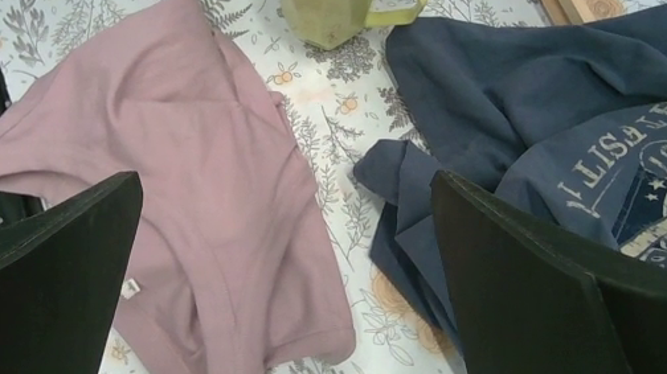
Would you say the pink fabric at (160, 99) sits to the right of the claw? No
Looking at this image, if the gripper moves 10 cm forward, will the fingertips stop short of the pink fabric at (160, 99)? Yes
